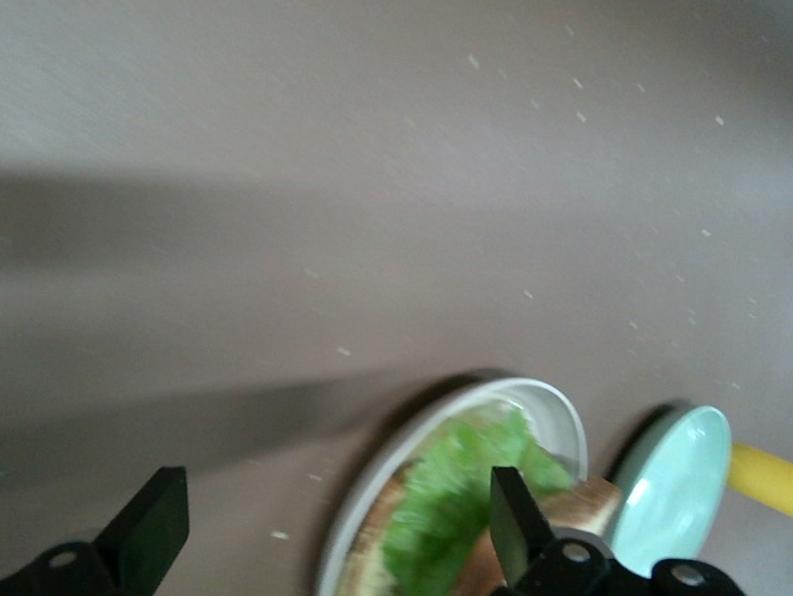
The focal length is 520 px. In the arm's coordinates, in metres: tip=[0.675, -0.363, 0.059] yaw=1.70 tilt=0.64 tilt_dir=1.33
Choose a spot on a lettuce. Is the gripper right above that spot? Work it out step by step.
Lettuce: pixel (468, 483)
Spot straight below the gripper: (258, 394)
Offset right in the image ≈ 0.096 m
Offset up in the image ≈ -0.072 m
Image right, in the arm's axes = (cos(yaw), sin(yaw)) = (cos(1.70), sin(1.70)) = (-0.129, 0.992)
Image up, in the arm's axes = (-sin(yaw), cos(yaw)) = (-0.992, -0.129)
Move = offset right × image right + offset up × image up = 0.096 × (-0.129, 0.992) + (-0.072) × (-0.992, -0.129) = (0.059, 0.105) m
Goal = tip + move = (0.675, -0.363) + (0.059, 0.105) = (0.734, -0.258) m
Length of the move = √(0.059² + 0.105²) = 0.120 m
Lined up (within 0.02 m)? 0.120 ≥ 0.02, so no
